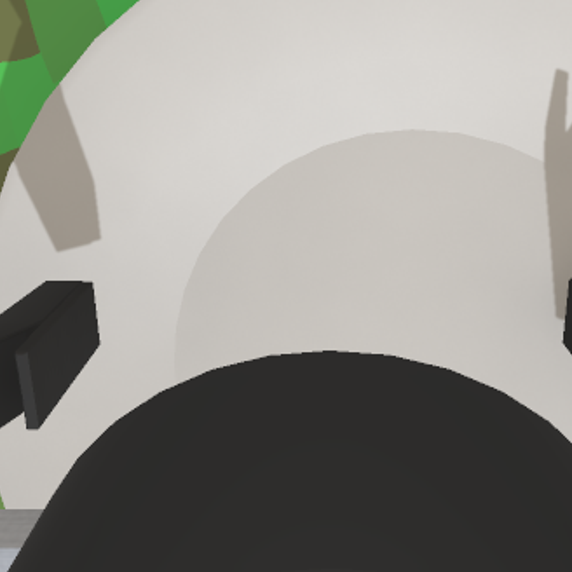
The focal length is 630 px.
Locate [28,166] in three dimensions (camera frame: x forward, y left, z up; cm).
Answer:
(15.3, 6.2, 2.9)

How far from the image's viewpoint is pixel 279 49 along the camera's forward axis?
0.139 meters

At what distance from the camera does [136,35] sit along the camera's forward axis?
0.455ft

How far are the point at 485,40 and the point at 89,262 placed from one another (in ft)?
0.359

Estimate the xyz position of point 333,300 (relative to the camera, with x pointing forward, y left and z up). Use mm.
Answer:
(160, -12, -4)

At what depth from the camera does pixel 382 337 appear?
0.159 meters

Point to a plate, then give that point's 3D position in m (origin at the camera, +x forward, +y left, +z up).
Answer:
[421,175], at (0.147, -0.032, 0.026)

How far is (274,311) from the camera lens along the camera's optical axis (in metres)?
0.165

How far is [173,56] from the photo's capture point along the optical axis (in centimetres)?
14.1

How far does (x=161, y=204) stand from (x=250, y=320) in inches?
1.47

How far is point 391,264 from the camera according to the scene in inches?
6.07

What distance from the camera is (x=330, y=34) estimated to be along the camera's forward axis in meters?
0.136

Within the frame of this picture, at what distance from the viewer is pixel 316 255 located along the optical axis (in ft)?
0.519
